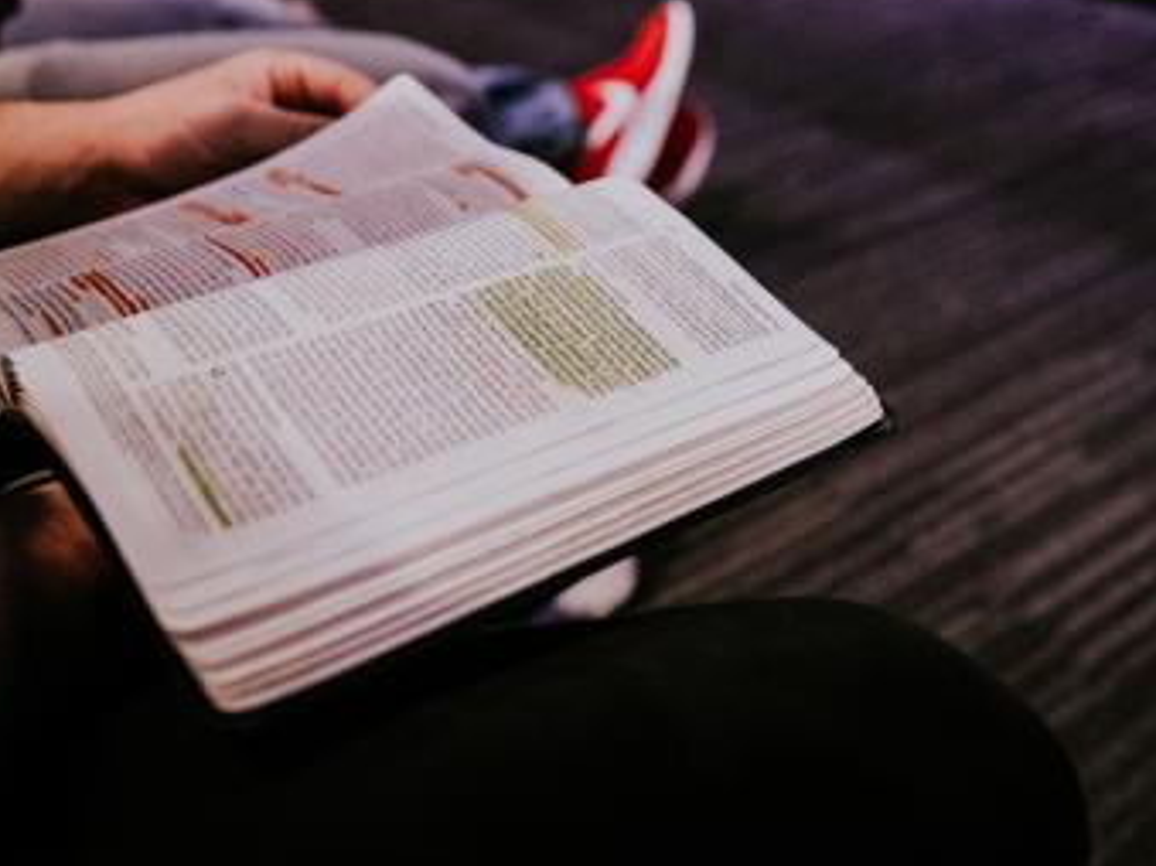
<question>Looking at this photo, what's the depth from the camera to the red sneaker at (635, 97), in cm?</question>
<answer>93.2 cm.</answer>
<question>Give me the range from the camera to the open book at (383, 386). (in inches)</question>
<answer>15.5 in.</answer>
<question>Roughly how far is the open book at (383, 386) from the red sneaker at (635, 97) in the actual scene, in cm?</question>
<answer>58.1 cm.</answer>
